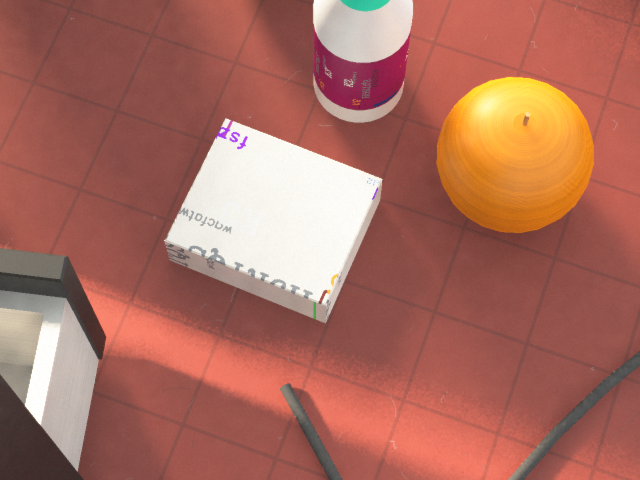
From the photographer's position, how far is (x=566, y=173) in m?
0.669

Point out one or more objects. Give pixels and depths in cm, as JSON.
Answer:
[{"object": "box", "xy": [274, 220], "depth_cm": 69.4}]

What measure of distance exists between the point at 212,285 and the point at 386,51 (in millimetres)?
150

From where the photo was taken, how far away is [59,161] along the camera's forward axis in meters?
0.738

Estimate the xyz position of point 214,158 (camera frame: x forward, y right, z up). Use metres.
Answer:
(0.707, -0.054, 0.042)

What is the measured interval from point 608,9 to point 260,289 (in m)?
0.258

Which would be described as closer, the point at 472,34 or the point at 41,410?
the point at 41,410

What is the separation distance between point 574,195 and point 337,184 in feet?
0.390

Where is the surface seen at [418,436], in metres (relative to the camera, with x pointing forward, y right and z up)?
(0.685, 0.049, -0.098)

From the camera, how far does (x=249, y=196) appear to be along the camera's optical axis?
27.52 inches

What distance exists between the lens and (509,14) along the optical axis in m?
0.771

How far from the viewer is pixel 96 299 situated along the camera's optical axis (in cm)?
71.0

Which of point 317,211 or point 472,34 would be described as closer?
point 317,211

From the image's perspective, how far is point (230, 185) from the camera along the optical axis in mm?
701

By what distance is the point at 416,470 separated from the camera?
679 mm

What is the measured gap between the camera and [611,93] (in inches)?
29.68

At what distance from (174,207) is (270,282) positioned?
79mm

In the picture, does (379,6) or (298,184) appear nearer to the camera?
(379,6)
